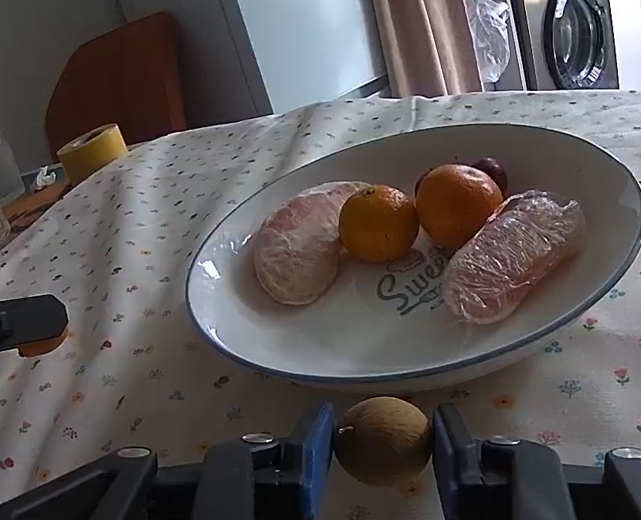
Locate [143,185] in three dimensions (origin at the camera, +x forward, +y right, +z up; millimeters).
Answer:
(516, -165, 69)

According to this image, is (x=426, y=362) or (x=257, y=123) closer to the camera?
(x=426, y=362)

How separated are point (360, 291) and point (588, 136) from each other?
0.21m

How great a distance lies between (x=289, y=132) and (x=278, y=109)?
0.59 meters

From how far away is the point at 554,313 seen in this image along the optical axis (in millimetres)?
203

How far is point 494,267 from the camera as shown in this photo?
22.6 cm

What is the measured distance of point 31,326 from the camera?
19.8 centimetres

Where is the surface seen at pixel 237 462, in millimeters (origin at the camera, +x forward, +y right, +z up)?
(86, -13, -31)

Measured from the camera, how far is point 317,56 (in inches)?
44.96

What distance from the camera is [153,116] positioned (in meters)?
1.14

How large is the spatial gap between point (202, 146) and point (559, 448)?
50.9 cm

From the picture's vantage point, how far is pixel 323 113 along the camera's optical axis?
1.706 feet

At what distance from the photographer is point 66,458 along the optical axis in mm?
232

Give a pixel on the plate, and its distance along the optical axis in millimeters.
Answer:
(616, 261), 185 millimeters

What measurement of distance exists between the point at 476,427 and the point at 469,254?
73 millimetres

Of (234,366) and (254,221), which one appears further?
(254,221)

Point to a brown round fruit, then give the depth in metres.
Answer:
[382,440], 0.119 metres

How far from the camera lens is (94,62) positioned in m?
1.25

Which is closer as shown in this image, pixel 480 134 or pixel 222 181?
pixel 480 134
